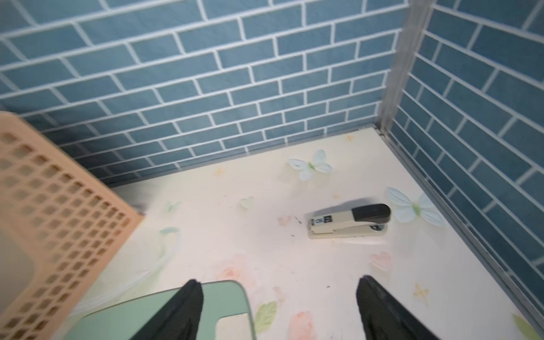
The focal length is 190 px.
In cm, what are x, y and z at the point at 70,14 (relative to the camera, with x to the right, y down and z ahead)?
(-34.1, -25.0, 32.2)

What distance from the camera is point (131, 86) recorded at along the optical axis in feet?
1.349

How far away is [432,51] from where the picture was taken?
1.317 ft

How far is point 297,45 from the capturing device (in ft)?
1.346

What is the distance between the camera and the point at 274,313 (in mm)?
320

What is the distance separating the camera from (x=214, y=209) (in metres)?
0.467

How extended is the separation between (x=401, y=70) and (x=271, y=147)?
0.380 metres

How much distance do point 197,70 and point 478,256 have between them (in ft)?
2.103

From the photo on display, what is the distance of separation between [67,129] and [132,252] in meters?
0.313

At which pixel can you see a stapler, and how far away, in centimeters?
[349, 221], 35.3 centimeters

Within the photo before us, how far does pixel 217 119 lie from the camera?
19.56 inches

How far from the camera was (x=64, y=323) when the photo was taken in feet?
1.148

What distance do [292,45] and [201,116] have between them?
0.264 meters

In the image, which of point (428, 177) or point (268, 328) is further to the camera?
point (428, 177)

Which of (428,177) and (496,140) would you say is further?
(428,177)

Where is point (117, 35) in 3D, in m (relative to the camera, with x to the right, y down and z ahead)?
(-0.285, -0.236, 0.350)

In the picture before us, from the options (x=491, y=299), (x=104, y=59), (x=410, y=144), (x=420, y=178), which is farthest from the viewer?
(x=410, y=144)

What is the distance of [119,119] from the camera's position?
453 millimetres
